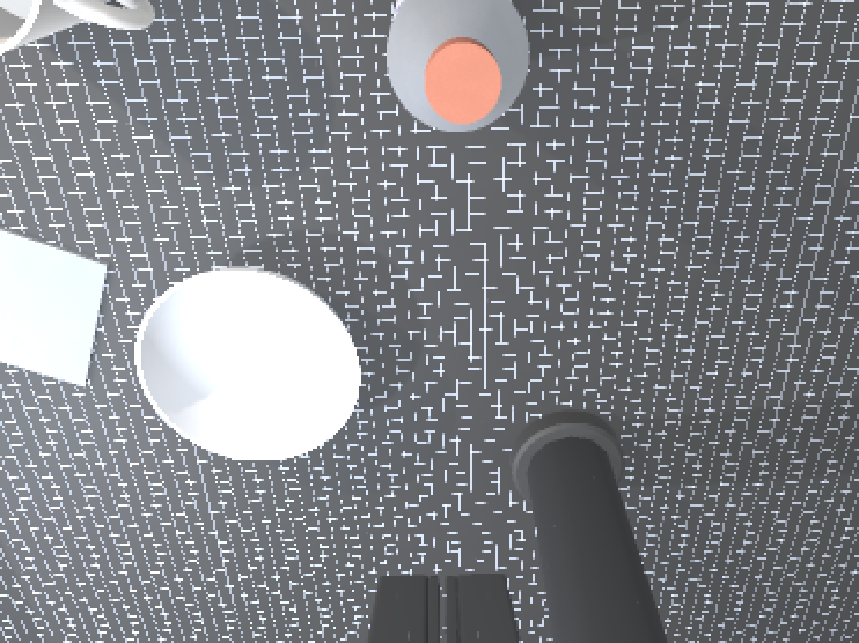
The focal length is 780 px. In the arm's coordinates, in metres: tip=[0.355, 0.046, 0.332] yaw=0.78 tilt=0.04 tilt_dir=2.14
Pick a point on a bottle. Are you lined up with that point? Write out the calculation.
Bottle: pixel (459, 61)
Going straight down, the gripper lands at: (429, 88)
Gap right in the picture ≈ 0.011 m
Gap up in the picture ≈ 0.047 m
Picture right, in the arm's axes = (cos(yaw), sin(yaw)) = (cos(0.78), sin(0.78)) = (0.711, 0.703)
Picture up, in the arm's axes = (-sin(yaw), cos(yaw)) = (-0.703, 0.711)
Move = gap right × picture right + gap up × picture up = 0.011 × (0.711, 0.703) + 0.047 × (-0.703, 0.711) = (-0.025, 0.041) m
Target = tip + move = (0.355, 0.046) + (-0.025, 0.041) = (0.330, 0.087) m
Distance to move = √((-0.025)² + 0.041²) = 0.048 m
Lined up (within 0.02 m)? 0.048 ≥ 0.02, so no
